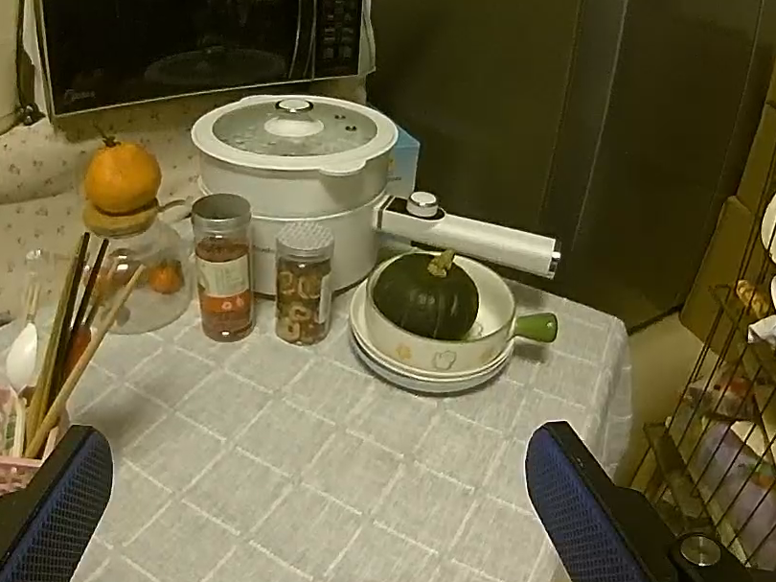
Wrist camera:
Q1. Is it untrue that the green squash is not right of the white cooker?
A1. yes

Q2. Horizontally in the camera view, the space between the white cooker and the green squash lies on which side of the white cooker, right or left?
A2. right

